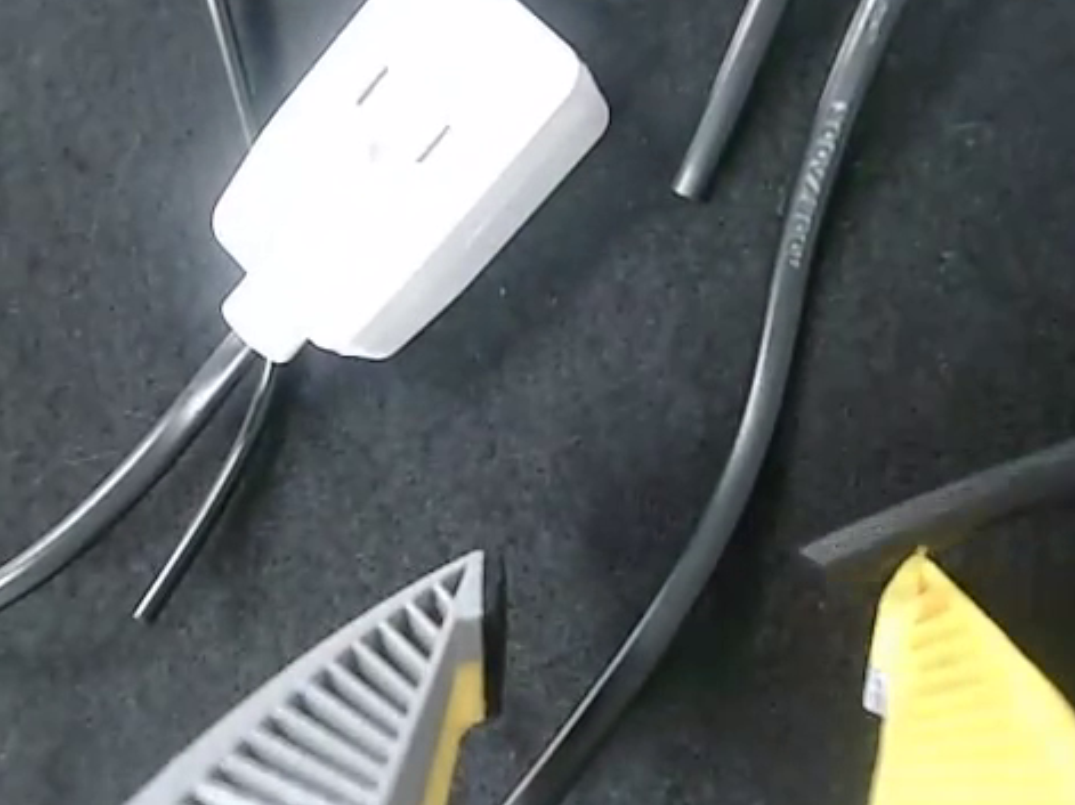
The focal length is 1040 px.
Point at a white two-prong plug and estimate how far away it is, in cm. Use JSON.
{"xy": [446, 115], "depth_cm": 13.0}
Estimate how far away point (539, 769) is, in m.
0.14
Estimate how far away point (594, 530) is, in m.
0.14
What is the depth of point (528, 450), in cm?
14.3
